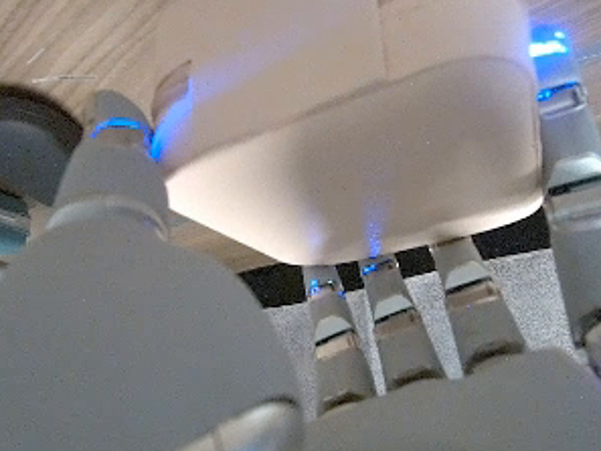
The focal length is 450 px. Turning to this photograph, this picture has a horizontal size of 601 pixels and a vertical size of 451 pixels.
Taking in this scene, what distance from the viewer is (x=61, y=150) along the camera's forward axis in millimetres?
288

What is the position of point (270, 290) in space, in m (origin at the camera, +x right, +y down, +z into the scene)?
(-0.049, 0.098, 0.717)

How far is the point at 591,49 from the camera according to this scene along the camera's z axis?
273 millimetres

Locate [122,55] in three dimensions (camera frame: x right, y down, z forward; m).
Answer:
(-0.098, -0.085, 0.255)

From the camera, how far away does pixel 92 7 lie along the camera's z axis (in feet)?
0.728

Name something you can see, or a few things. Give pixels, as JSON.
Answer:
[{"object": "jewelry box", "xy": [357, 65]}]

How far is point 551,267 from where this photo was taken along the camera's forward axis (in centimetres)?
44.9

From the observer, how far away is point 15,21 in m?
0.227

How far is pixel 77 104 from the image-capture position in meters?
0.294

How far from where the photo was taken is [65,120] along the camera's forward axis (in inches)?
11.44

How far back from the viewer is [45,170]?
0.304 metres
